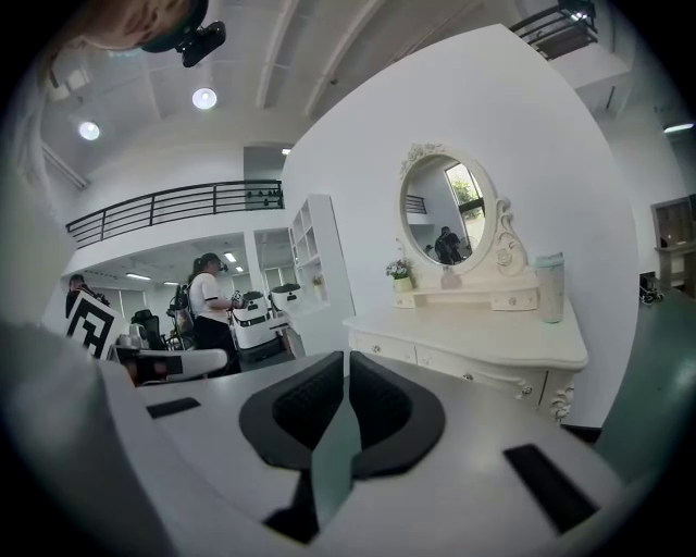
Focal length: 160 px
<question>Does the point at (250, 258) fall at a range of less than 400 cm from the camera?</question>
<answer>yes</answer>
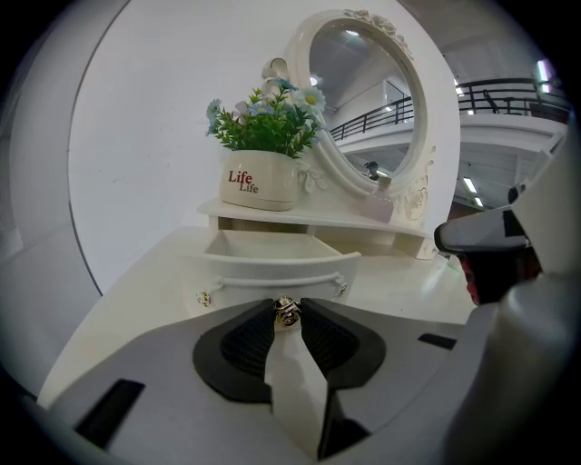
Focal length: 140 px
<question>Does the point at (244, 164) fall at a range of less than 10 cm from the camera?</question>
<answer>no</answer>
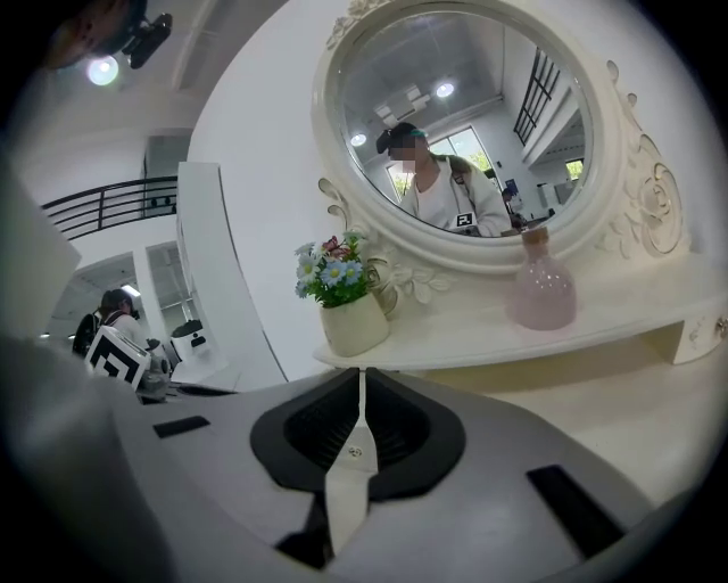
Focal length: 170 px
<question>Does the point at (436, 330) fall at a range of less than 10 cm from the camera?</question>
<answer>no</answer>
